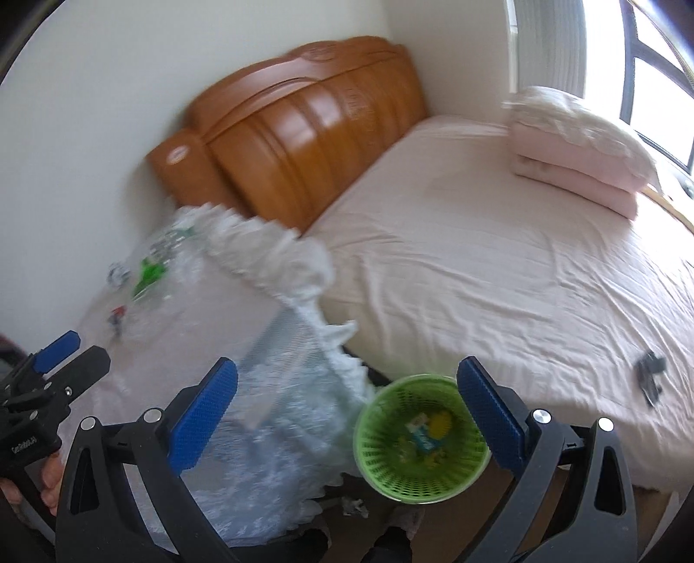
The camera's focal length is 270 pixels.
depth of the spot at pixel 242,437
Answer: The spot at pixel 242,437 sits about 29.2 cm away.
Estimate the distance from the camera to the spot at pixel 411,316.
Answer: Somewhere near 62.6 cm.
Can you tell how far the spot at pixel 424,86 is from the camera?
Answer: That's 125.8 cm.
Work out how far the spot at pixel 162,383 is from the camera's viewpoint.
Answer: I'd estimate 29.3 cm.
Tell me the depth offset from the spot at pixel 504,399 to the spot at pixel 219,467.
Answer: By about 20.5 cm.
So how far away from us is the spot at pixel 375,76 in this picture?
Answer: Maybe 95.7 cm.
Length of the straight line joining the spot at pixel 411,316 and the spot at pixel 162,383?
Answer: Best guess: 53.6 cm.
